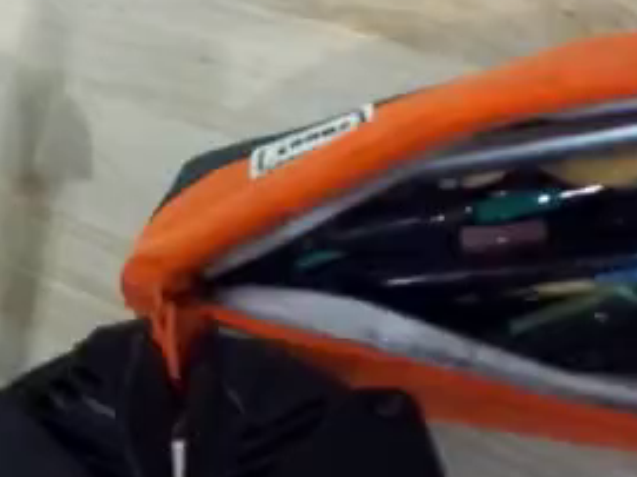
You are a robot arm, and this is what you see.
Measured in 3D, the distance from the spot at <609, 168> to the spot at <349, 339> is 8.6 centimeters.
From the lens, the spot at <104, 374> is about 15.0 centimeters away.
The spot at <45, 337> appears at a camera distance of 30.9 centimeters.
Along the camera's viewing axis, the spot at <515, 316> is 25.1 centimeters out.
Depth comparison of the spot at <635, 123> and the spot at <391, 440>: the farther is the spot at <635, 123>.
